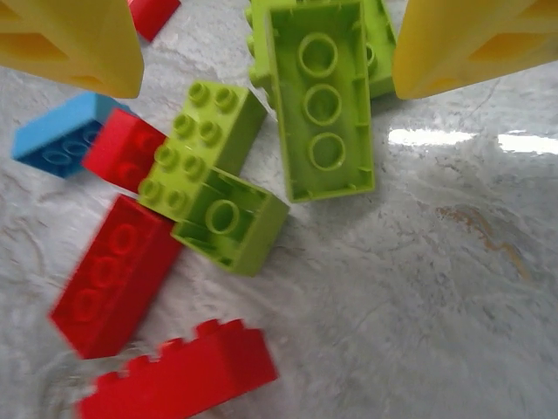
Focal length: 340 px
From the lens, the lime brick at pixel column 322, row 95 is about 11.8 cm away.
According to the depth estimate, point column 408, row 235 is 12.0 cm from the camera.
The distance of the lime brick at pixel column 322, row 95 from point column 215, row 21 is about 11.4 cm.
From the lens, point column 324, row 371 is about 11.9 cm away.
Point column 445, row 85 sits 8.1 cm from the camera.
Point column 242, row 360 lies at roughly 10.9 cm from the camera.
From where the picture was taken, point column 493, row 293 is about 10.5 cm away.
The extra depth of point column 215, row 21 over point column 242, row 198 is 6.3 cm.
